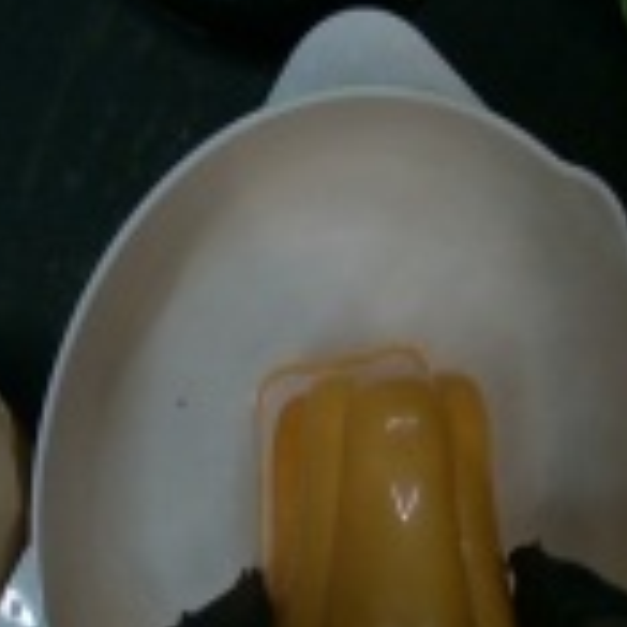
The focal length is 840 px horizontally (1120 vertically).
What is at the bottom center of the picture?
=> It is a shiny, orange-yellow object with a ridged shape.
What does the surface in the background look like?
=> It is a dark, nearly black surface.
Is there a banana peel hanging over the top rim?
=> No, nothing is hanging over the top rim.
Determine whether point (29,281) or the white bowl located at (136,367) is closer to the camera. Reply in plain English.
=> The white bowl located at (136,367) is closer to the camera.
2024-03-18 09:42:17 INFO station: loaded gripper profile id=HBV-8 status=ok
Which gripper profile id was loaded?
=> HBV-8
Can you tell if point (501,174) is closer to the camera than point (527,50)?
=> yes
